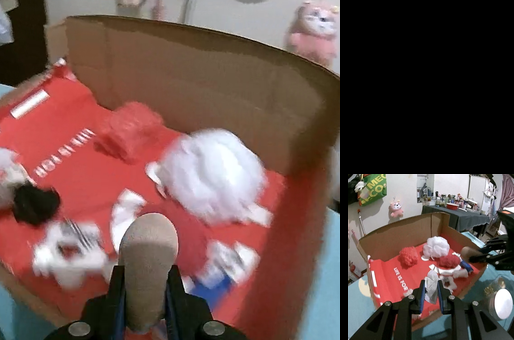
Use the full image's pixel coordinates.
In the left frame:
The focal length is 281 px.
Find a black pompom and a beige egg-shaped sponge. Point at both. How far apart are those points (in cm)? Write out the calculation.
Black pompom: at (36, 204), depth ≈ 23.2 cm
Beige egg-shaped sponge: at (149, 249), depth ≈ 10.9 cm
Difference across the image ≈ 9.6 cm
Depth difference = 23.2 - 10.9 = 12.3 cm
Straight-line distance = √(difference across the image² + depth difference²) = √(9.6² + 12.3²) = 15.6 cm
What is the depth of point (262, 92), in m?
0.246
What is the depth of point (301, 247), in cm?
18.8
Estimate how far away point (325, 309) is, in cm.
19.4
